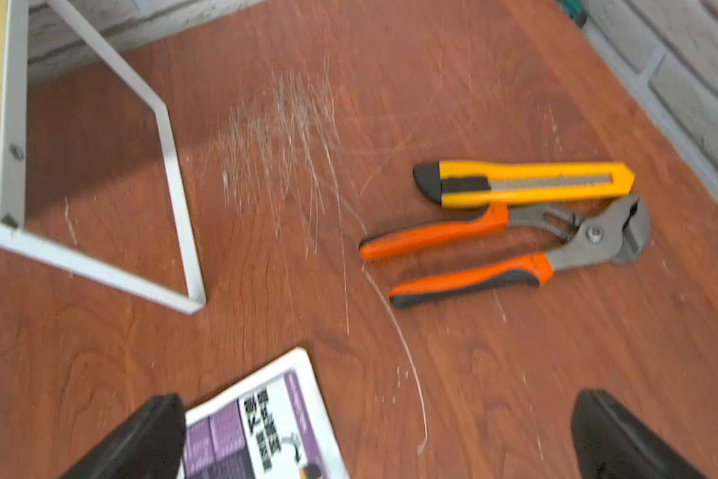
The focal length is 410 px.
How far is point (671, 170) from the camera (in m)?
0.320
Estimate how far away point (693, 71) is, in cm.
30.9
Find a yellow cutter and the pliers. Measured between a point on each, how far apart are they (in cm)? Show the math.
Yellow cutter: pixel (462, 184), depth ~ 31.2 cm
Pliers: pixel (604, 238), depth ~ 29.1 cm
Gap across the image ~ 10.3 cm
Depth gap = 31.2 - 29.1 = 2.1 cm
Distance = sqrt(gap across the image**2 + depth gap**2) = sqrt(10.3**2 + 2.1**2) = 10.5 cm
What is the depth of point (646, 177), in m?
0.319
